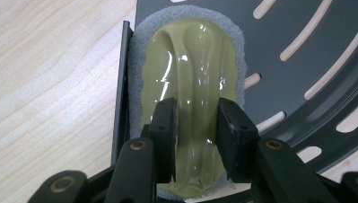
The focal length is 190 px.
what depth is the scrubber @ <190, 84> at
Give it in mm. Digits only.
90
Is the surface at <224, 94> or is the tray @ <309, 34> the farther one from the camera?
tray @ <309, 34>
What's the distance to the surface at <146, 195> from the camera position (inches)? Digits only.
2.0
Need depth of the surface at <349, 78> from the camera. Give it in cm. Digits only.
16.7
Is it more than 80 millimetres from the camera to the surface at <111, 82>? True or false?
True.
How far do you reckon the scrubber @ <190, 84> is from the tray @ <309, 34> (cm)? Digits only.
13.1
